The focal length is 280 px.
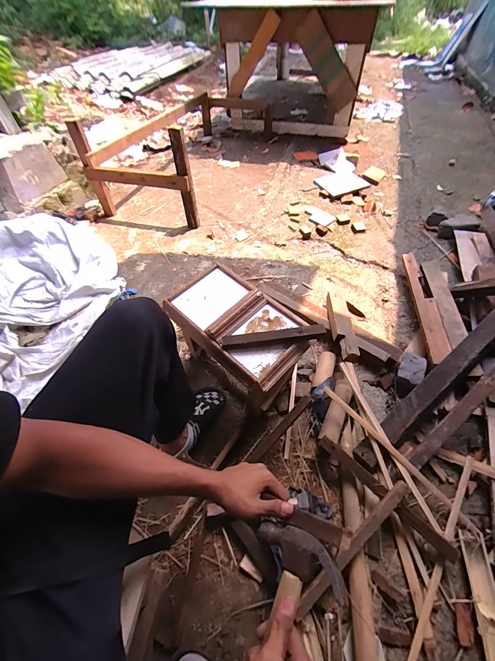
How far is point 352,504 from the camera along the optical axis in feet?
2.236

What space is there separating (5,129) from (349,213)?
5.861 ft

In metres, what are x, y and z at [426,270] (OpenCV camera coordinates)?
(0.728, -0.243, 1.142)

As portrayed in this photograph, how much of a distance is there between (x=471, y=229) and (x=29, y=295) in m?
1.991

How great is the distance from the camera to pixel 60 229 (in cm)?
125.1

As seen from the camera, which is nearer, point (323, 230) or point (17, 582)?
point (17, 582)

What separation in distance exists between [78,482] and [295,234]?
1.423 meters

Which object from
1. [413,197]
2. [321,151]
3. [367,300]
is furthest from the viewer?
[321,151]

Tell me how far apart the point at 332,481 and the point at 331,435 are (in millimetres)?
117

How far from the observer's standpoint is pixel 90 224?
1.574 metres

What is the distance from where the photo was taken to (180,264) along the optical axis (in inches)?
52.58

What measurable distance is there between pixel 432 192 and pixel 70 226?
203.8cm

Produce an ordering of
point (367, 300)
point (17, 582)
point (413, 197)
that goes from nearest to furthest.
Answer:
point (17, 582) → point (367, 300) → point (413, 197)

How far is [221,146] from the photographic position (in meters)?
2.299

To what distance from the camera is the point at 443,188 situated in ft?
5.631

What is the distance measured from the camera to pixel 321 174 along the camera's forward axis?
1877 mm

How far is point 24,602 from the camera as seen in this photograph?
309mm

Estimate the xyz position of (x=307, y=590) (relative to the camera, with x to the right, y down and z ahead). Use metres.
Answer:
(0.127, 0.549, 0.594)

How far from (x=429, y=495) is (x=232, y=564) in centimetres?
52.0

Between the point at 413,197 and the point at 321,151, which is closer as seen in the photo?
the point at 413,197

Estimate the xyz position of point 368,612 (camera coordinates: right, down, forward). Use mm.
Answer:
(241, 562, 561)

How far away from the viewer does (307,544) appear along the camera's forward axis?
36.6 cm

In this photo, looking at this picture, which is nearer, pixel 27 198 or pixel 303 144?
pixel 27 198
